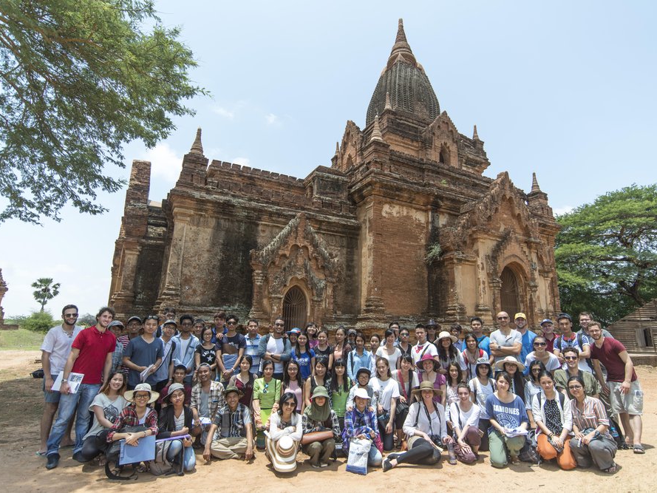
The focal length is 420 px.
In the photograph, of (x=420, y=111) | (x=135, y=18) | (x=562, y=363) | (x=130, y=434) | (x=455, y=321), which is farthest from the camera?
(x=420, y=111)

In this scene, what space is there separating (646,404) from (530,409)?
7145mm

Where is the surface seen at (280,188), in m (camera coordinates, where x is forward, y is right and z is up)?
(17.02, -1.91, 2.31)

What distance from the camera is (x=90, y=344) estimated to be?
21.7 feet

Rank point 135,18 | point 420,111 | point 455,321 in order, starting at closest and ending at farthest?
point 135,18, point 455,321, point 420,111

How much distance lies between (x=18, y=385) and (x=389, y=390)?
11.8 meters

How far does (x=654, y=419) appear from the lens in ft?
29.6

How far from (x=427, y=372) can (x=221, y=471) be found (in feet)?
11.7

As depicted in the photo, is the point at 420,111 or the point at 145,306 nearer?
the point at 145,306

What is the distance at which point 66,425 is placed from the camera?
6373 millimetres

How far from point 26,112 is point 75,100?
54.9 inches

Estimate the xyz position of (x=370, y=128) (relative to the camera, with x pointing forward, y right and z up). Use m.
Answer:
(22.19, 2.23, 6.18)

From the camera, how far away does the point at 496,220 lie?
16.0m

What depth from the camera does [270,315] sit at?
12.6m

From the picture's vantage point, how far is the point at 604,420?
242 inches

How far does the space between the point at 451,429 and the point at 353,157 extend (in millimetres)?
17131

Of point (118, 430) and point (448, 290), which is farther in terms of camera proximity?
point (448, 290)

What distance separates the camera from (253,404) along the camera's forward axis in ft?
22.7

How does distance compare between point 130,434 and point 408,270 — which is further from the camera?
point 408,270

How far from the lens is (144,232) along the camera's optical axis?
15.0 m

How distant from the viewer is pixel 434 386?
7167mm

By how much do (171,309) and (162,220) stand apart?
5.86m

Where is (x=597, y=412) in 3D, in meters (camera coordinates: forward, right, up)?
(6.22, 4.04, -2.48)
